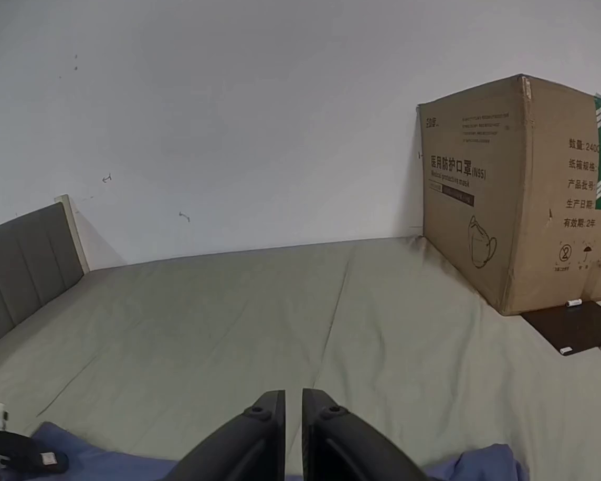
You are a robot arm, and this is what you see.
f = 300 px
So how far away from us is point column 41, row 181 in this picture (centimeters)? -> 108.5 cm
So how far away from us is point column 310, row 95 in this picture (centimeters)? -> 99.3 cm
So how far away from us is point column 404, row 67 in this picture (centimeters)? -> 94.0 cm
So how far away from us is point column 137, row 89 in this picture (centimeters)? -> 98.0 cm
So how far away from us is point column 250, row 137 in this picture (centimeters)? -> 104.2 cm
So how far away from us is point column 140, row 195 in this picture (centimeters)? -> 111.1 cm
